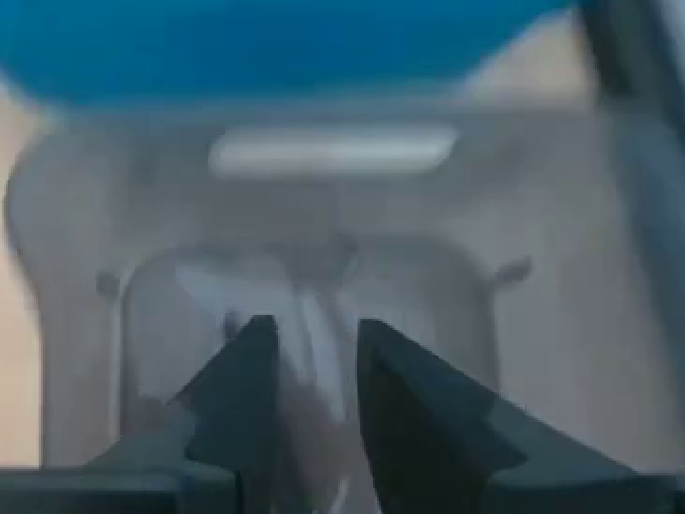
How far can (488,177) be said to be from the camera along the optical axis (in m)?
0.211

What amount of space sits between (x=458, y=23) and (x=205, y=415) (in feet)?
0.449

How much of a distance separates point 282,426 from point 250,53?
10.9 centimetres

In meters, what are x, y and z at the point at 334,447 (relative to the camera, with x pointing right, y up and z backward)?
(-0.003, -0.057, -0.181)

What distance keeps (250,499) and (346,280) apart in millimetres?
127

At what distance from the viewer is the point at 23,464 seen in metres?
0.167

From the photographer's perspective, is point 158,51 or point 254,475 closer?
point 254,475

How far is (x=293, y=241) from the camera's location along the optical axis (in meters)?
0.195

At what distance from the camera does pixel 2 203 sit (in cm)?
18.1

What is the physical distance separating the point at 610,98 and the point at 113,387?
0.630 feet

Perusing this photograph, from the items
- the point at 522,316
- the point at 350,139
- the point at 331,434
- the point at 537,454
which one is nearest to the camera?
the point at 537,454

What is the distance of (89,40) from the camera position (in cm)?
14.6

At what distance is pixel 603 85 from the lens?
22.6cm

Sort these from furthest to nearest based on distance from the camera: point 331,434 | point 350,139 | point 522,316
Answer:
point 522,316, point 331,434, point 350,139

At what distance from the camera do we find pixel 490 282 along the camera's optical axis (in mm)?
203

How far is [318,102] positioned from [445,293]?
7.6cm

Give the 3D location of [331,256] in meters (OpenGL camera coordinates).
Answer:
(-0.004, 0.000, -0.196)

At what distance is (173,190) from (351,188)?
0.191 ft

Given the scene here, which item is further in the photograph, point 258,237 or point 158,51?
point 258,237

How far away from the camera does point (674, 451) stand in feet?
0.657

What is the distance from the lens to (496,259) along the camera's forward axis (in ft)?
0.673

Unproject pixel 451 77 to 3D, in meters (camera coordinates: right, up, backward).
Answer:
(0.035, 0.060, -0.211)
